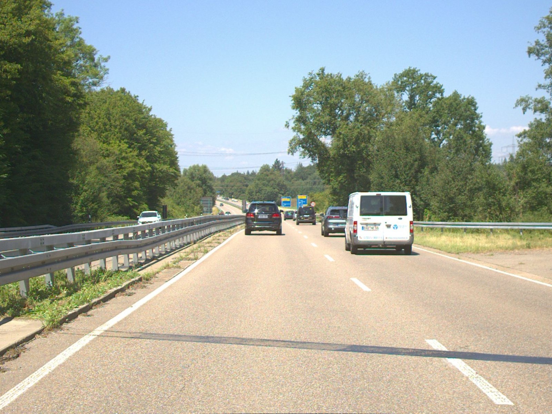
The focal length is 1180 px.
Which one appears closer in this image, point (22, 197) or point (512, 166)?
point (22, 197)

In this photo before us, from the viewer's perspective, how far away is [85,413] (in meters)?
8.42

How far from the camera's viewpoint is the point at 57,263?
17.0m

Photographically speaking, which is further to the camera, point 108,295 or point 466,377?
point 108,295

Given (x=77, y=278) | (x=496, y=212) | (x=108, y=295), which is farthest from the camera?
(x=496, y=212)

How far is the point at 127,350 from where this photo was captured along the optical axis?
12100 millimetres

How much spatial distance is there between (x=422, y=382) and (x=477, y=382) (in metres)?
0.46

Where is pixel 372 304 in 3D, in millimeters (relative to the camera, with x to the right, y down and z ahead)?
(1481, 1486, 18058)

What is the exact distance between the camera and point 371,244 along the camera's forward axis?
3583cm

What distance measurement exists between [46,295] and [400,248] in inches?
811

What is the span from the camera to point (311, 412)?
8506 mm

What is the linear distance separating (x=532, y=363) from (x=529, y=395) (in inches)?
72.9

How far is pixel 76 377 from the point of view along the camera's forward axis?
33.1 ft

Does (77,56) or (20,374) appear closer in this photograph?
(20,374)

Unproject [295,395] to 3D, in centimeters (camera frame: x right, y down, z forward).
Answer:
(15, 146, 920)

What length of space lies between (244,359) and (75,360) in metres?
1.61

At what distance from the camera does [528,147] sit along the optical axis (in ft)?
242

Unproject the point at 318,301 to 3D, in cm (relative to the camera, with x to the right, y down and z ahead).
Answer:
(66, 147, 1855)

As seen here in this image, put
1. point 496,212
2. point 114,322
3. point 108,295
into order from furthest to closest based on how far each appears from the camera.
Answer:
1. point 496,212
2. point 108,295
3. point 114,322

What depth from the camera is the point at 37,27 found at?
205 feet

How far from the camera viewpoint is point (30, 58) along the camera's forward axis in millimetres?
67008

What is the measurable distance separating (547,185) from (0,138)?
33.8 m

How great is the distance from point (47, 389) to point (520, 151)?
66.8 meters
